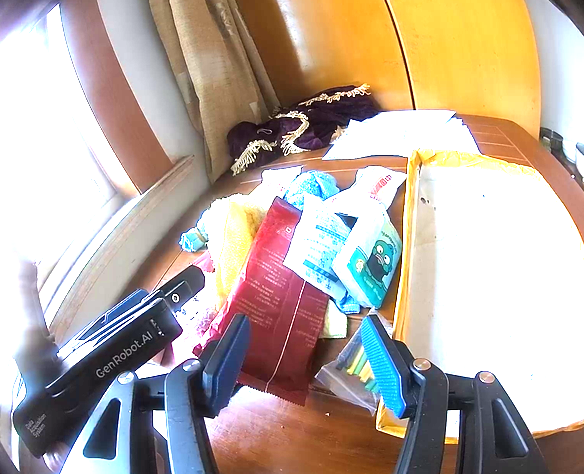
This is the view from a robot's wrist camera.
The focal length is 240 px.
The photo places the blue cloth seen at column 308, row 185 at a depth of 27.0 cm.
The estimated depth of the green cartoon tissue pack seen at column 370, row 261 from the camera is 17.1 cm.
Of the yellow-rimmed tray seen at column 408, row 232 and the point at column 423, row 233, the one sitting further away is the point at column 423, row 233.
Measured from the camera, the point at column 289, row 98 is 65.6 cm away.
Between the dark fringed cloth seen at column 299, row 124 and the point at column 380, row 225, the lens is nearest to the point at column 380, row 225.
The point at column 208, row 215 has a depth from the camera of 22.8 cm.
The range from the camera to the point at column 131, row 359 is 7.7 cm.
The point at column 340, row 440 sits 11.2 cm from the camera.
